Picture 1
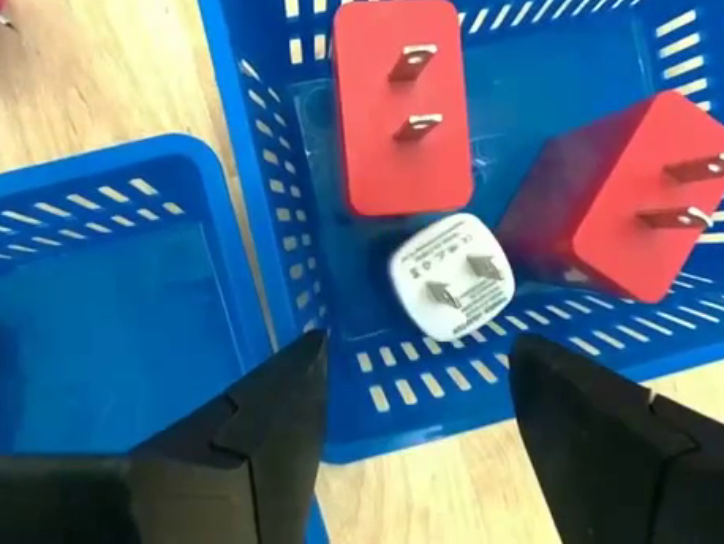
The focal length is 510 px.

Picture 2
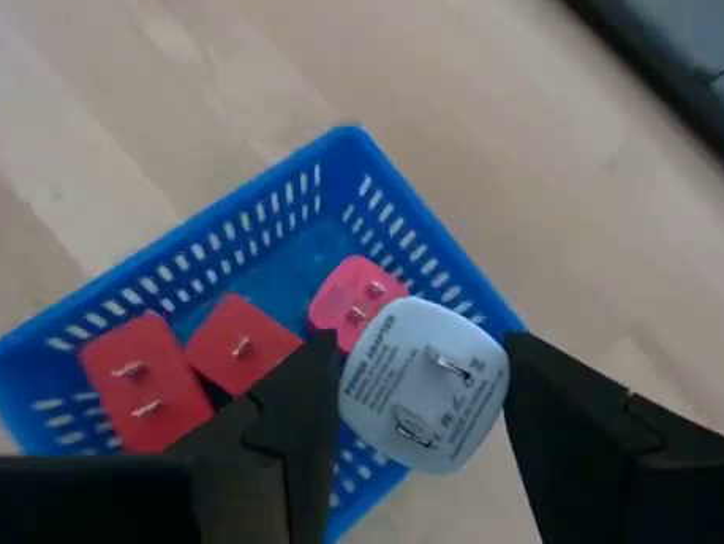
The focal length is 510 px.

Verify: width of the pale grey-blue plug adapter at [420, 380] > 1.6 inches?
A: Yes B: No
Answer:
B
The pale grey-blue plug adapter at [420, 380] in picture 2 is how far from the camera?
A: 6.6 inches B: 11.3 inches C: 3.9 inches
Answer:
C
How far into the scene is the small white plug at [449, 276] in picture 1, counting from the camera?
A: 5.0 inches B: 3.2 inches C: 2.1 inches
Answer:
A
